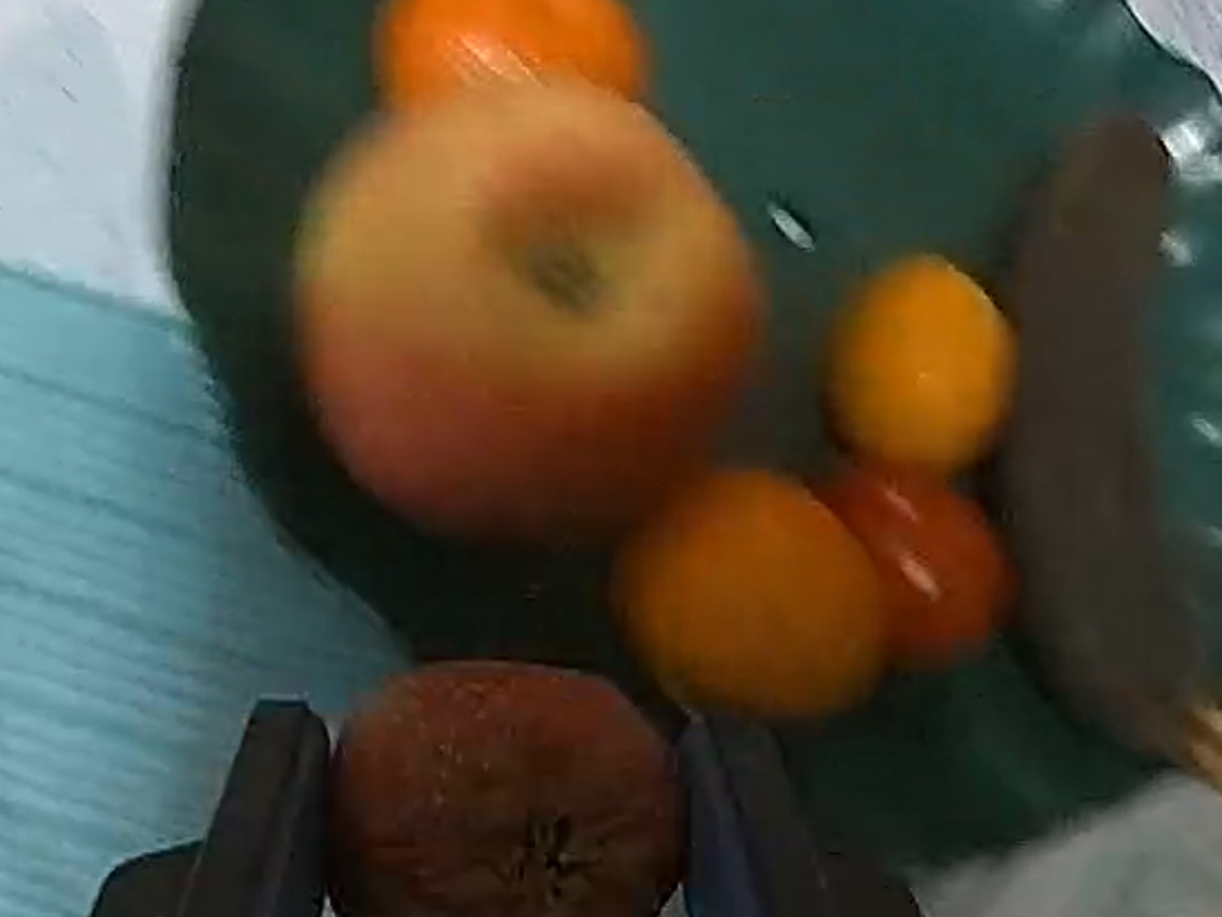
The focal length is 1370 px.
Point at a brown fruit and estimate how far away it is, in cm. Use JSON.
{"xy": [509, 826], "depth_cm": 10.7}
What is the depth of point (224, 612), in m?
0.212
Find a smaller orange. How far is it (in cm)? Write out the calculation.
Pixel: (471, 12)
Edge pixels: (376, 25), (632, 13)
Apparent size = sqrt((632 - 376)^2 + (25 - 13)^2) = 256 px
Real size ≈ 4.5 cm
Distance = focal length * real size / apparent size = 1370 * 4.5 / 256 = 24.1 cm
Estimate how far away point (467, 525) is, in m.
0.193
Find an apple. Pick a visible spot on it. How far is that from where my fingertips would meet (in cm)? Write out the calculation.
Where the fingertips would meet: at (480, 760), depth ≈ 13.1 cm
Apple: at (520, 284), depth ≈ 18.1 cm
Forward = object depth - fingertip depth = 18.1 - 13.1 = 5.0 cm
Right of the fingertips ≈ 0.5 cm
Down from the fingertips ≈ -5.0 cm
Straight-line distance = sqrt(forward^2 + right^2 + down^2) = sqrt(5.0^2 + 0.5^2 + (-5.0)^2) = 7.1 cm
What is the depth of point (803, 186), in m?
0.269
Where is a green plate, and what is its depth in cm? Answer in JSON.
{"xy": [881, 41], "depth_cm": 29.4}
